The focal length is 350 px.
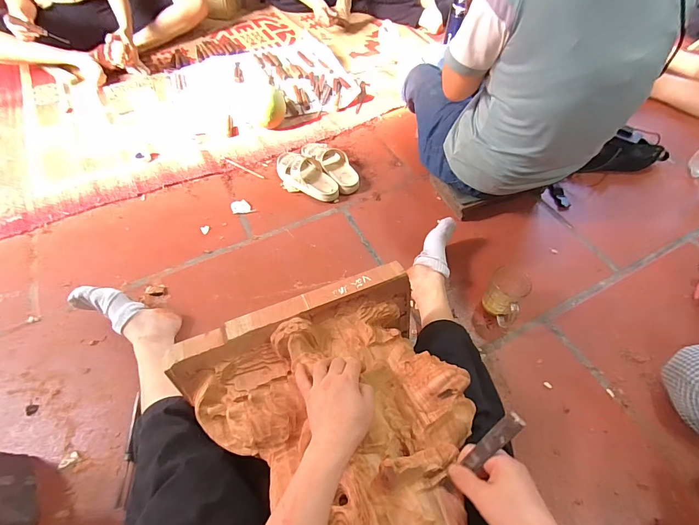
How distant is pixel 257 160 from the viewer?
3.643 ft

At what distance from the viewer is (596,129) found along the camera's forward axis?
0.713 metres

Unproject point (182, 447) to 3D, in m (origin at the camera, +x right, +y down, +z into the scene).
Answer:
(-0.264, 0.293, 0.562)

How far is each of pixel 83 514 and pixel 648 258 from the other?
4.380 feet

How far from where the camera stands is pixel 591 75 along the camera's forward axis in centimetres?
61.6

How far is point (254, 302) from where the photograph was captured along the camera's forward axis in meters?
0.840

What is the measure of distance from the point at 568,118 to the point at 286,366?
686 millimetres

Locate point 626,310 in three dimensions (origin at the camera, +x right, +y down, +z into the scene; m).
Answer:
(0.659, 0.113, 0.843)

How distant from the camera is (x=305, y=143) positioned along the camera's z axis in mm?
1157

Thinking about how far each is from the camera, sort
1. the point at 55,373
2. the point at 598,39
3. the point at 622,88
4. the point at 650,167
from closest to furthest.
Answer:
the point at 598,39 < the point at 622,88 < the point at 55,373 < the point at 650,167

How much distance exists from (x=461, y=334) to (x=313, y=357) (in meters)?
0.337

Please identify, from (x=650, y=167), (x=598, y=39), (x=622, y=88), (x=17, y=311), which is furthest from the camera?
(x=650, y=167)

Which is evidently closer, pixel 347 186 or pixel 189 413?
pixel 189 413

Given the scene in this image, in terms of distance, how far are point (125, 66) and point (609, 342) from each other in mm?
1773

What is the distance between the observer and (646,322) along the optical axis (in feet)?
2.677

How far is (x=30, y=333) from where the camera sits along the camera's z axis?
78.5cm

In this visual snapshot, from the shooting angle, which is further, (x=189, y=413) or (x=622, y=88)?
(x=622, y=88)

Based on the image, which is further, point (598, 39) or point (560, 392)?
point (560, 392)

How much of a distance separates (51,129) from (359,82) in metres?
1.095

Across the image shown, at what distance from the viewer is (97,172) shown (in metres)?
1.076

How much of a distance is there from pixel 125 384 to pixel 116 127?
3.083ft

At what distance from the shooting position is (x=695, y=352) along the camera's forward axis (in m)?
0.653

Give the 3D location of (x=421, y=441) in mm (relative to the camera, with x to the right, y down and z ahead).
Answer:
(96, 239, 474)
